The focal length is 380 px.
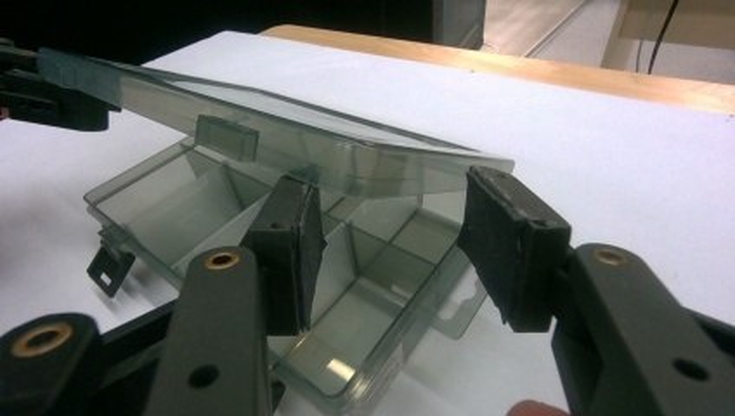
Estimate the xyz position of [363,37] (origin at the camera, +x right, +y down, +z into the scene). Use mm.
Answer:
(-5, -244, 539)

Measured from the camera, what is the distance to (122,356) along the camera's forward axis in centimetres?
6.5

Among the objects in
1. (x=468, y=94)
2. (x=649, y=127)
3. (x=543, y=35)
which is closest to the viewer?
(x=649, y=127)

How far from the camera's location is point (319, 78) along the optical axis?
0.399 metres

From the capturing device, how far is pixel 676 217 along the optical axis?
21.0 centimetres

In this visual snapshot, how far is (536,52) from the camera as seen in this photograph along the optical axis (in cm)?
211.7

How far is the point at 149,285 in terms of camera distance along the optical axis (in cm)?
21.4

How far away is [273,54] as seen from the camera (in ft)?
1.543

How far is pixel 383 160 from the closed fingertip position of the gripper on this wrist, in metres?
0.030

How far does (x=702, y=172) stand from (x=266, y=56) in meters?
0.443

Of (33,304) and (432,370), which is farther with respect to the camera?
(33,304)

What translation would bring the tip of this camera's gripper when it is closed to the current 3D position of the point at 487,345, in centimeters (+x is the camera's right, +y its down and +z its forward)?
(4.5, 5.5, 5.6)

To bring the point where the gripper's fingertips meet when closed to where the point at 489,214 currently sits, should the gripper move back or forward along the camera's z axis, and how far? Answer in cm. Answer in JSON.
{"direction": "back", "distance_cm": 2.4}

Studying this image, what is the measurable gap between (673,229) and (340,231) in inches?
7.17

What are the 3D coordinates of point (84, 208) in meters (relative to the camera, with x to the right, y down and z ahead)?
(-0.210, 0.001, 0.277)

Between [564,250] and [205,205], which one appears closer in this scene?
[564,250]

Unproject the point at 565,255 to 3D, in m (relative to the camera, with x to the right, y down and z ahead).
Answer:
(0.040, 0.010, 0.075)

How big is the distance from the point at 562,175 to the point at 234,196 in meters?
0.212

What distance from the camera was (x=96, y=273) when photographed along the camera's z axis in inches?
8.04

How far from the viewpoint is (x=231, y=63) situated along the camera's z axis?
464 millimetres

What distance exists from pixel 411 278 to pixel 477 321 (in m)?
0.039

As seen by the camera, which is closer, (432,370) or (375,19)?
(432,370)

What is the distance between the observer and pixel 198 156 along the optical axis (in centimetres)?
23.8

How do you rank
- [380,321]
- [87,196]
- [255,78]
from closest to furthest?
[380,321] < [87,196] < [255,78]

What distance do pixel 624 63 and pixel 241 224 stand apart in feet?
5.246

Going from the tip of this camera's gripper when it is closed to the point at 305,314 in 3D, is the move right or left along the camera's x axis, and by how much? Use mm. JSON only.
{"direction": "left", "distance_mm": 22}

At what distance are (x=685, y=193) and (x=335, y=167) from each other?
0.237 meters
